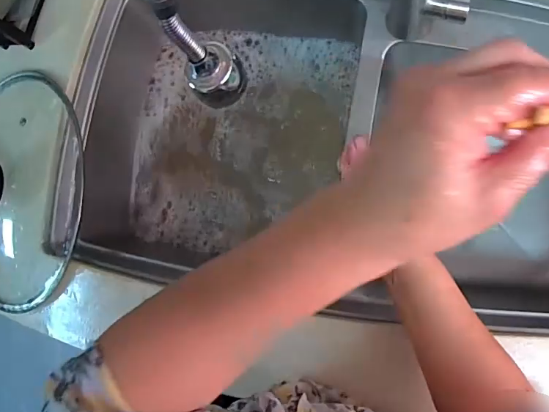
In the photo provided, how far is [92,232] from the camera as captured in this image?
0.77 meters

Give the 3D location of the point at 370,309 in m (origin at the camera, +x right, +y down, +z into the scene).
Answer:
(0.092, 0.104, 0.437)

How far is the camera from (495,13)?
0.44 meters

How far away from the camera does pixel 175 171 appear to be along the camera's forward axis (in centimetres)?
67.7

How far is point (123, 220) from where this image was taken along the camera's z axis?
71.0 cm

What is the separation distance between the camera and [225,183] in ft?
2.16

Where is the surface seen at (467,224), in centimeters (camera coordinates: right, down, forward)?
(7.7, 0.8, 16.8)

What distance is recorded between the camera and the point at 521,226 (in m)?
0.59

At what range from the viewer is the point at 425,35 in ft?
1.57

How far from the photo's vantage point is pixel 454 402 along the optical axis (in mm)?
330

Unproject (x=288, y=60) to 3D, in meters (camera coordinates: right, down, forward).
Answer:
(0.013, -0.210, 0.642)

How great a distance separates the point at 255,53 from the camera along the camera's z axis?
2.138 feet
